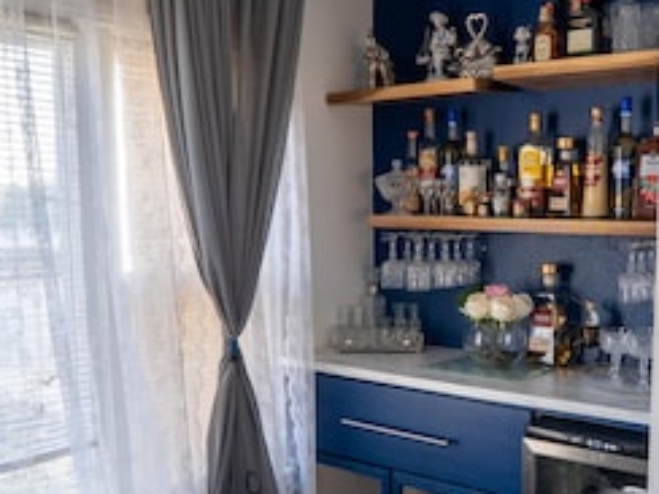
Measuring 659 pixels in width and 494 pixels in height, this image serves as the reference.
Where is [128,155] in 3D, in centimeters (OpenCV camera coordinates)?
(-51, -23, 220)

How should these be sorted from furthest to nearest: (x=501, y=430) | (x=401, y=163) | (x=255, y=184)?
(x=401, y=163) > (x=255, y=184) > (x=501, y=430)

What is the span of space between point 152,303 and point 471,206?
1017mm

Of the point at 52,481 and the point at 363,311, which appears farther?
the point at 363,311

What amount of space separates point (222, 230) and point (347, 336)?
0.69 meters

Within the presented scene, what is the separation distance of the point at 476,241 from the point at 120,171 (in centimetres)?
115

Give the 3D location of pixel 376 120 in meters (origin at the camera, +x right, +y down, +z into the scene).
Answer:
(0.19, -0.46, 2.89)

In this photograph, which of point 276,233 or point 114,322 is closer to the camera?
point 114,322

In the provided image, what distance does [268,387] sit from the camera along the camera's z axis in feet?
8.11

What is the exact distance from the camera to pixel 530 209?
7.60 ft

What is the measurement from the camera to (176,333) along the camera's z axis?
7.37ft

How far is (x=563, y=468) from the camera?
192 cm

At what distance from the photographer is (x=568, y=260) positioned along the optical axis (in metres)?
2.41

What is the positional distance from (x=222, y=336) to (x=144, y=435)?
361 millimetres

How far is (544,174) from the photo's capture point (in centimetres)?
230

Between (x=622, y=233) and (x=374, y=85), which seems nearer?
(x=622, y=233)

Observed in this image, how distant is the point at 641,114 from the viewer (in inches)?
86.8

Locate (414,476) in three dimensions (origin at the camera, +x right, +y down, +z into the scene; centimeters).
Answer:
(26, 70, 225)

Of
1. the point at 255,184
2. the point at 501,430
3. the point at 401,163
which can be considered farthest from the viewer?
the point at 401,163

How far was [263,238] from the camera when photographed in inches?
93.4

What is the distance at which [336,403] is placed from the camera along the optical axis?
2479 millimetres

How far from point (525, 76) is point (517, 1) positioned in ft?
1.37

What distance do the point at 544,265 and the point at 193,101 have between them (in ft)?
3.78
